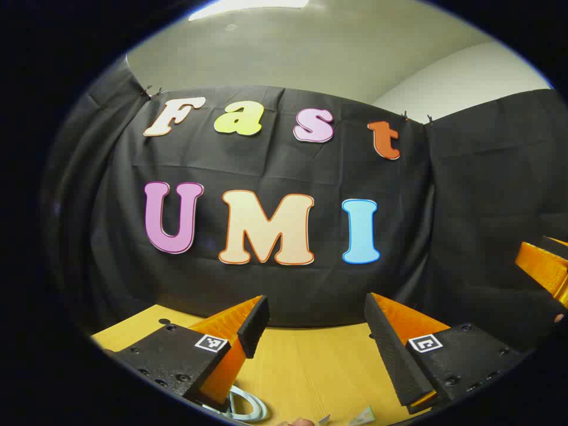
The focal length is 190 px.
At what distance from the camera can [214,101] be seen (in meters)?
0.72

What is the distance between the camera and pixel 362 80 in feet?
4.87

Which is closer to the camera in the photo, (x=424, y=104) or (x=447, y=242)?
(x=447, y=242)

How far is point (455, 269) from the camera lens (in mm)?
532

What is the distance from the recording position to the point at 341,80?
1.56 metres

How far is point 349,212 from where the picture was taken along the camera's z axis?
0.66m

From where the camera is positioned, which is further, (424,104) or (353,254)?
(424,104)

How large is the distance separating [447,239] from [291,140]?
852 millimetres

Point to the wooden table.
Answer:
(307, 367)

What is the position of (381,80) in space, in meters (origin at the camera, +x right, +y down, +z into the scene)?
(0.966, -1.695, 1.392)

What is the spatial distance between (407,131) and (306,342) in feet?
3.86

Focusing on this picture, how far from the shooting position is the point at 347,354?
1.321 ft

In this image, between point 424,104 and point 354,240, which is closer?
point 354,240

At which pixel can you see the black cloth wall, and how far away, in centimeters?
[296,177], 67.2 centimeters

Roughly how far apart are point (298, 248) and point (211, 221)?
1.048 ft

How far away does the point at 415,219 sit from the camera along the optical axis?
0.67 metres

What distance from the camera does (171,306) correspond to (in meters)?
0.61

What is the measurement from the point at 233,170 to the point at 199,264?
40.0 centimetres

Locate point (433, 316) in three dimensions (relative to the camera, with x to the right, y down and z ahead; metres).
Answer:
(0.643, 0.538, 0.524)
